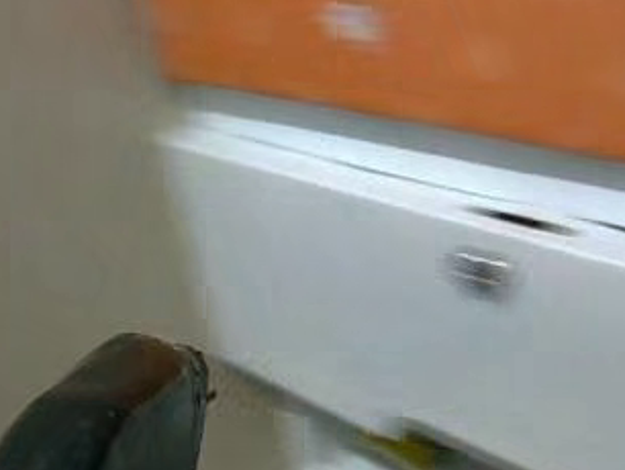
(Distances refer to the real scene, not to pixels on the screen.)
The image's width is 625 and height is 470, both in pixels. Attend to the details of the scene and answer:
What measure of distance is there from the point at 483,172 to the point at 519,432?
11.0 cm

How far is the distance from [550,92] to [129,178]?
0.232 meters

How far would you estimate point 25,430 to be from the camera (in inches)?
2.84

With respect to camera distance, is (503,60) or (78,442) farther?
(503,60)

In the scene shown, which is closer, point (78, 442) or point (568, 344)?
point (78, 442)

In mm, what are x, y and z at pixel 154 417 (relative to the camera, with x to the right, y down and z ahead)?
(-15, 18, 81)

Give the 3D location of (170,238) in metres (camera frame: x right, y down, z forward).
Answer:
(-0.075, 0.003, 0.462)

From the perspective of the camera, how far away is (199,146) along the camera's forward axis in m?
0.407

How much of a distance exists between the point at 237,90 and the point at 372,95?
0.266 feet

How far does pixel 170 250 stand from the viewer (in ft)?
1.526

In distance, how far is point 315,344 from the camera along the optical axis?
0.406 metres

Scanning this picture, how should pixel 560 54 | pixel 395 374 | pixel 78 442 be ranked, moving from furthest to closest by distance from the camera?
1. pixel 395 374
2. pixel 560 54
3. pixel 78 442

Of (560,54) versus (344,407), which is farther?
(344,407)

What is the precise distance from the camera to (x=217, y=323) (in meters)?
0.453

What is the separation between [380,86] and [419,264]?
0.235 ft

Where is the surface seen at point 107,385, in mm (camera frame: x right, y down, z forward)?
(-19, 14, 79)

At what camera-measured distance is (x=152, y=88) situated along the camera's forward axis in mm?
433

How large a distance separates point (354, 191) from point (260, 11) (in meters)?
0.083

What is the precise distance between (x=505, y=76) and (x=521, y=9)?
0.025m

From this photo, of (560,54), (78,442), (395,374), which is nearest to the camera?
(78,442)

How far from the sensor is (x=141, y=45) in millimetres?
425

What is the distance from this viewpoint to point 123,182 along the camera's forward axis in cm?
43.6

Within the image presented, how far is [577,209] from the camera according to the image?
0.300 metres
